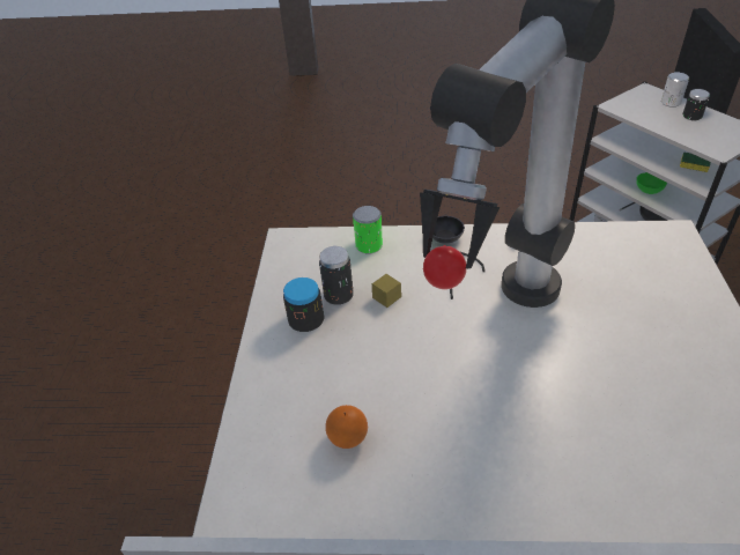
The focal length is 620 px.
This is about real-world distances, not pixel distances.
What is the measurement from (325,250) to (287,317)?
182 millimetres

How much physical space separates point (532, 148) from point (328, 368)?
635mm

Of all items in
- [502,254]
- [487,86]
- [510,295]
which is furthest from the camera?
[502,254]

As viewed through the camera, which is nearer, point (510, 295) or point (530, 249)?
point (530, 249)

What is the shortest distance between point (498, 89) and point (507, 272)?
639 millimetres

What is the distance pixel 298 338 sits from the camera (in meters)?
1.441

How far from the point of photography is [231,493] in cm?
116.5

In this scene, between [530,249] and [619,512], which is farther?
[530,249]

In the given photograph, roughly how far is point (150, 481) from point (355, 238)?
1228 millimetres

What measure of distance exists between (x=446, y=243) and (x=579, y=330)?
0.417 metres

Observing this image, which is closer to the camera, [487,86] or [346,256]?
[487,86]

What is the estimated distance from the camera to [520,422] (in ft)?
4.081

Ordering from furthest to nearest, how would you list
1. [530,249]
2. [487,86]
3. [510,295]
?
[510,295] → [530,249] → [487,86]

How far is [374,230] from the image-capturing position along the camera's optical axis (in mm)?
1594

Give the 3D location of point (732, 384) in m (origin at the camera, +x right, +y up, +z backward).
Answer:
(0.756, -0.223, -1.284)

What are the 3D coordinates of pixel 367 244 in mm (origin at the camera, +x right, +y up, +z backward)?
(-8, 87, -1621)

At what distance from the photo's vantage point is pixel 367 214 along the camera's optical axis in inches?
62.73

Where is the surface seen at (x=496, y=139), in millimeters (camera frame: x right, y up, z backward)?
(206, 225, -1001)

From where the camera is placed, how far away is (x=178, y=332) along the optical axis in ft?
8.832

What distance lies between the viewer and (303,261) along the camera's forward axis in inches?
64.48

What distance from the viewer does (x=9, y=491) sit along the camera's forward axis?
7.132 ft

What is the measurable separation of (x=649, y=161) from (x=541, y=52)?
1.603m

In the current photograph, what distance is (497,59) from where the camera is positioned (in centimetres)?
100.4
